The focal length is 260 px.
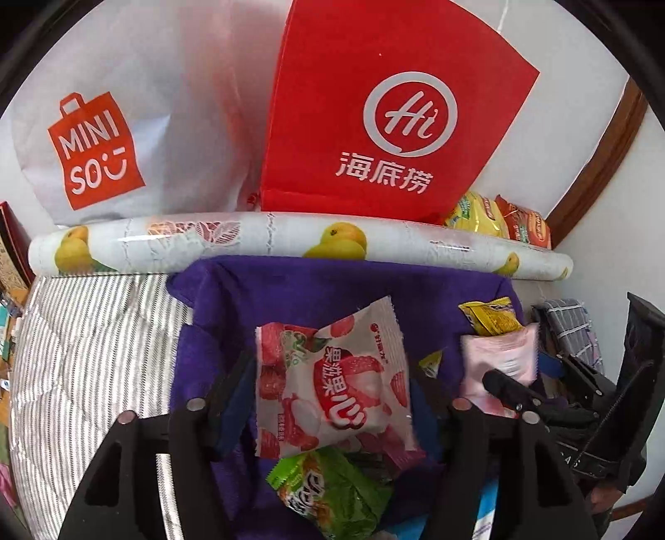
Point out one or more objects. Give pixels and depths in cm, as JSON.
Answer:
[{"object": "lychee packet", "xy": [333, 374], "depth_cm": 10.4}, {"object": "purple cloth", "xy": [316, 290], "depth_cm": 21.6}]

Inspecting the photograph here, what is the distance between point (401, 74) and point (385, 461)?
0.26 meters

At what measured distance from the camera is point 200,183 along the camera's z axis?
0.18m

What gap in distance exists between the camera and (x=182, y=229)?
0.17 meters

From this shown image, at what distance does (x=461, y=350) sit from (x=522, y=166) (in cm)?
39.7

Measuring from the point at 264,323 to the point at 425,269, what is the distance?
0.16 metres

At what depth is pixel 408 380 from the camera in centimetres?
9.0

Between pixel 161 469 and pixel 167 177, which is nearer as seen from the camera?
pixel 161 469

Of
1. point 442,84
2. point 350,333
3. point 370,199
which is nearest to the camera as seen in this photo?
point 350,333

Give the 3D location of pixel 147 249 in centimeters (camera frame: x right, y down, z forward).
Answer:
(-14.3, -3.1, 16.3)

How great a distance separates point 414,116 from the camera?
0.547ft

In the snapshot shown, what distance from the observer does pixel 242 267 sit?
19.0 cm

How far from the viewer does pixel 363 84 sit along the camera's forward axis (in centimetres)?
14.3

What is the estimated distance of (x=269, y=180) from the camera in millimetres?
214

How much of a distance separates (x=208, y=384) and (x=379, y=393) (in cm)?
10.2

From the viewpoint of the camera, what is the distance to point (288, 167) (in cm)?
20.6

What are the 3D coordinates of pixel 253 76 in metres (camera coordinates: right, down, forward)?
(-0.080, -0.226, 0.192)

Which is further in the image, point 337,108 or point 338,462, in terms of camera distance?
point 337,108
